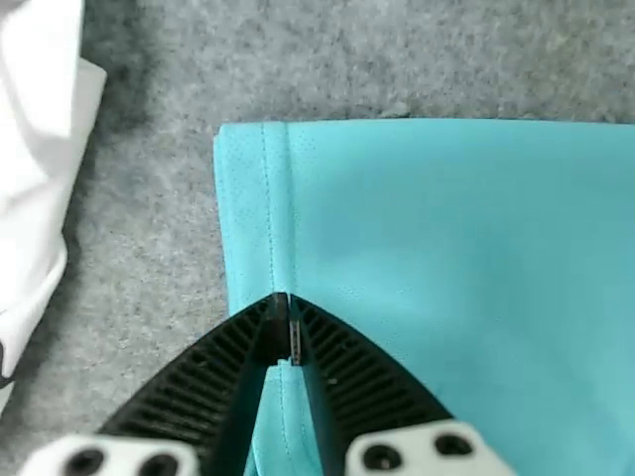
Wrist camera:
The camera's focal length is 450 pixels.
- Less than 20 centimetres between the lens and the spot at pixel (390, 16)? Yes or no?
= Yes
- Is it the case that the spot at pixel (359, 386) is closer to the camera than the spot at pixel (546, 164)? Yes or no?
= Yes
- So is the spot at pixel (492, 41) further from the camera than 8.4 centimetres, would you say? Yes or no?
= Yes
